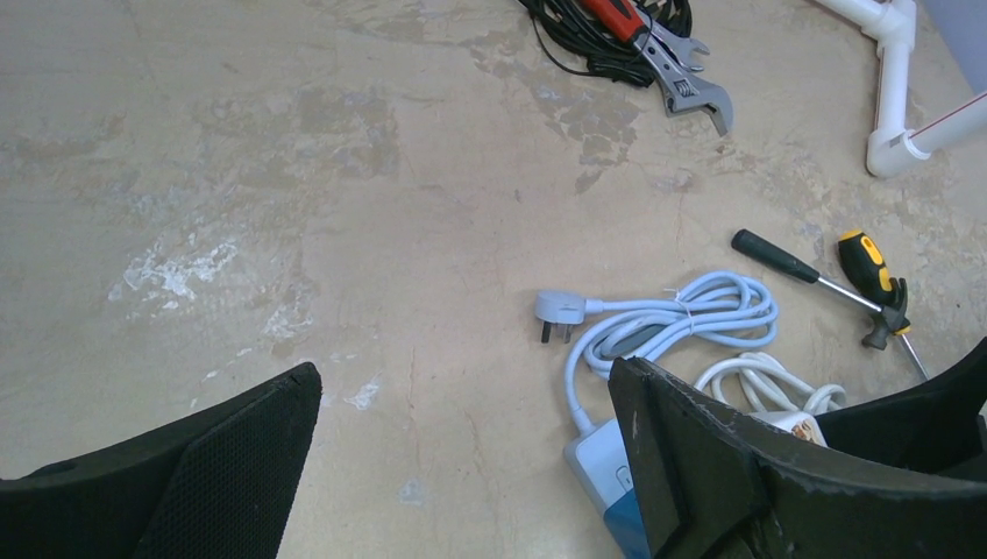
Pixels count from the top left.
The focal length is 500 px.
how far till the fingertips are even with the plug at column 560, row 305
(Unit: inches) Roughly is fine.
Approx. 6in.
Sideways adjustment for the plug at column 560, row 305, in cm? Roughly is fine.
I'd say 5cm right.
